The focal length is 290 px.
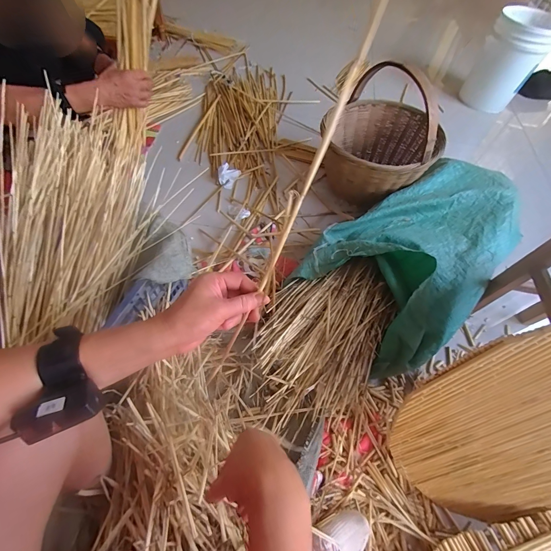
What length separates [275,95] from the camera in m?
1.599

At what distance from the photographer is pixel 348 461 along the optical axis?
26.69 inches

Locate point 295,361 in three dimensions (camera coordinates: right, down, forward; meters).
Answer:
(0.048, 0.210, 0.712)

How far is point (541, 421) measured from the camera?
1.546 ft

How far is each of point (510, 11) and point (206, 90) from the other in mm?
1580

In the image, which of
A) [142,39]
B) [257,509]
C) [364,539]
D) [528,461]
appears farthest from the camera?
[142,39]

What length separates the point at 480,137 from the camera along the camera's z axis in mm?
1696

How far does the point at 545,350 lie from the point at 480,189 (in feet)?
2.484

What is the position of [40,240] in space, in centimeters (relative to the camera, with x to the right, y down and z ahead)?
(-50.1, -7.5, 62.3)

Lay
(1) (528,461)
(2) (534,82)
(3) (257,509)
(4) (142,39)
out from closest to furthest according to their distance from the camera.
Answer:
(3) (257,509) < (1) (528,461) < (4) (142,39) < (2) (534,82)

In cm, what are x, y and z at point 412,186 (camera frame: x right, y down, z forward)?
(46.9, -30.7, 100.1)

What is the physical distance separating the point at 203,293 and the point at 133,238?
39.7 centimetres

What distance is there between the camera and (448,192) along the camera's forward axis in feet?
3.211

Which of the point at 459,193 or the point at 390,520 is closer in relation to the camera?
the point at 390,520

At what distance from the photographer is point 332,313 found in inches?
30.34

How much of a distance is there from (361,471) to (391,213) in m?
0.722

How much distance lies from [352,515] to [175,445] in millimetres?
422

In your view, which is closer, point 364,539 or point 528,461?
point 528,461

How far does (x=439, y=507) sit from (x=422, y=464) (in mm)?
188

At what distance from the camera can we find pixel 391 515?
64.1cm

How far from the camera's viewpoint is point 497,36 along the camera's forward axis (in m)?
1.469

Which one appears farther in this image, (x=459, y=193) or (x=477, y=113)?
(x=477, y=113)

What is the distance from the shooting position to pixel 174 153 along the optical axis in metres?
1.223
